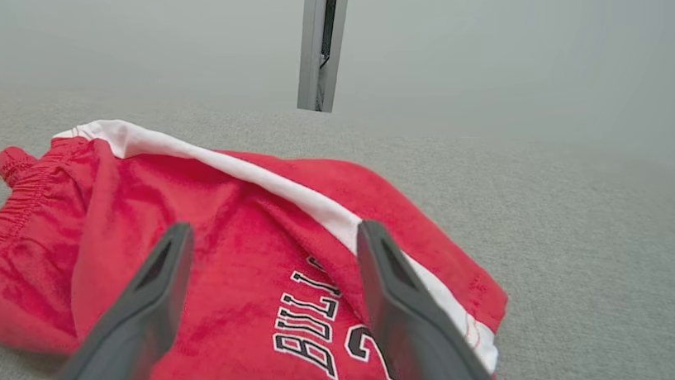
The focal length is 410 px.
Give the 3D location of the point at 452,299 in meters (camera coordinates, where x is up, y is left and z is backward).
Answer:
(-0.047, -0.049, -0.192)

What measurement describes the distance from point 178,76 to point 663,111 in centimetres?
79.9

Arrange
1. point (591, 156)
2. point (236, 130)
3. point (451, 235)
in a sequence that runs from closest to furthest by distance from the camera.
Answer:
point (451, 235), point (236, 130), point (591, 156)

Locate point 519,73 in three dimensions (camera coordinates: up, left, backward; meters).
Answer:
(0.186, -0.284, -0.691)

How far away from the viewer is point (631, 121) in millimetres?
725

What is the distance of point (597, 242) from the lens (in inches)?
12.23

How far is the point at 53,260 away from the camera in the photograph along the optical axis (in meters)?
0.16

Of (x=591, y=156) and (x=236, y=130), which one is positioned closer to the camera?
(x=236, y=130)

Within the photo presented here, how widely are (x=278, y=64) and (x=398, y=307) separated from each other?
660mm

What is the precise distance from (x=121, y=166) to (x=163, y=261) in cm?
15.6

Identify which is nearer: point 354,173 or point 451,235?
point 354,173

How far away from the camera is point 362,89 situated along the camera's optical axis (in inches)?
28.47

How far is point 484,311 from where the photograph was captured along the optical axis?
204mm

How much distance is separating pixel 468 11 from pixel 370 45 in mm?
151

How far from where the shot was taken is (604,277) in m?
0.28

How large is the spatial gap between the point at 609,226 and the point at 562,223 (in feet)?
0.12

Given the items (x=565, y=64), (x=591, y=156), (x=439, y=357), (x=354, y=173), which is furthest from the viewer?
(x=565, y=64)

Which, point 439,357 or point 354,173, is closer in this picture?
point 439,357

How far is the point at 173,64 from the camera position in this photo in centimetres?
68.9

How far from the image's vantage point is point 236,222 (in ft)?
0.62

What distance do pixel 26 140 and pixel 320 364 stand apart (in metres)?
0.30

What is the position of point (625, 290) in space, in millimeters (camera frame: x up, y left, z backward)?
(-59, -168, -272)

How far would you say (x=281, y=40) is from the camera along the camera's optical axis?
0.67 meters
